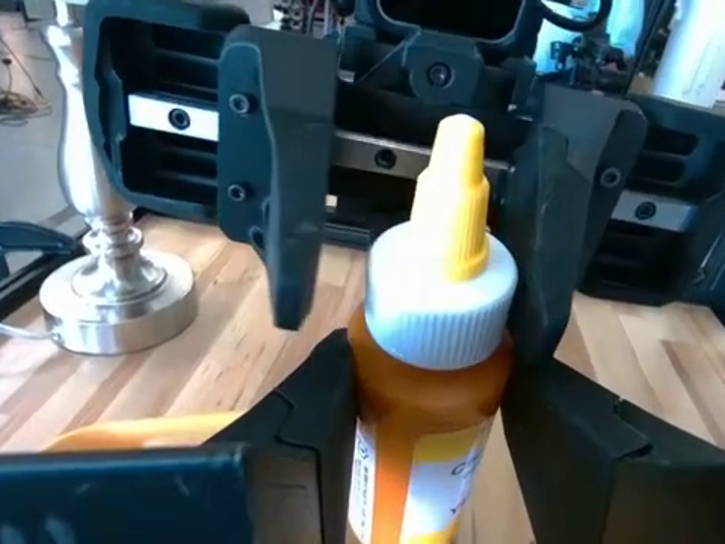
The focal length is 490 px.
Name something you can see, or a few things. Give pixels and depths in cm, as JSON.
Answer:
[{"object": "orange bottle", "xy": [426, 408], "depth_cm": 8.4}]

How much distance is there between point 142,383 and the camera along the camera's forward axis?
1.336 feet

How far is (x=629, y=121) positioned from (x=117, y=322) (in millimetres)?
416

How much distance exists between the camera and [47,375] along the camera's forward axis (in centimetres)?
40.6

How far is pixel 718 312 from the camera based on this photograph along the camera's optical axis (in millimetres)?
573

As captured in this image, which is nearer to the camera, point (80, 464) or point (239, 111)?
point (80, 464)

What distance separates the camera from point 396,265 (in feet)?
0.265

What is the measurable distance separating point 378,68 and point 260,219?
0.190ft

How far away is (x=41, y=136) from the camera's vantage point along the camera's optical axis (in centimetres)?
349.3

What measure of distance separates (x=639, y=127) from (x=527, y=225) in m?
0.052

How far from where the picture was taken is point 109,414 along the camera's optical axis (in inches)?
14.87

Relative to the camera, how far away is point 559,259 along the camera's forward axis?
0.091 m

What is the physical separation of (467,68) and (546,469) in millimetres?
114

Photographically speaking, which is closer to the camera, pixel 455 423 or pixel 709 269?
pixel 455 423

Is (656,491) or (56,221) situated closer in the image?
(656,491)

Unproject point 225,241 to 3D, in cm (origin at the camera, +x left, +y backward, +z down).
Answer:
(16.8, -62.0, -3.8)

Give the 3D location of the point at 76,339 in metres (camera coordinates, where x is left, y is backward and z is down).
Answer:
(0.238, -0.425, 0.056)

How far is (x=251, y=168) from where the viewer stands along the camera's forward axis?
138mm
